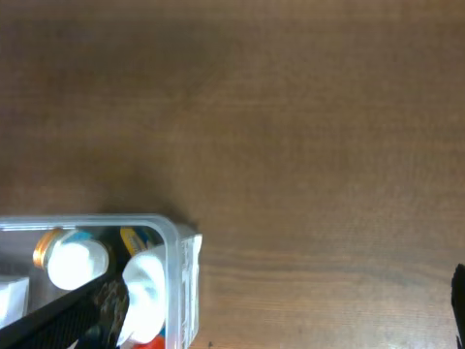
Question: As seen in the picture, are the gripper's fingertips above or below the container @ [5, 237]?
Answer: The gripper's fingertips appear below the container @ [5, 237] in the picture.

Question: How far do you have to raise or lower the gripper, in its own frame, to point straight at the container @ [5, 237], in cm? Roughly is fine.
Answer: Go 12 cm down.

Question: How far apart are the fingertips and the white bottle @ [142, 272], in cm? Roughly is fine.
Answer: The white bottle @ [142, 272] is 15 cm away.

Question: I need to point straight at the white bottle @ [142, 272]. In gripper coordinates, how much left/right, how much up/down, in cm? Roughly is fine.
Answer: Go 9 cm left and 8 cm down.

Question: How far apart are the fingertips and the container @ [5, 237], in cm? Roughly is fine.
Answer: The container @ [5, 237] is 36 cm away.

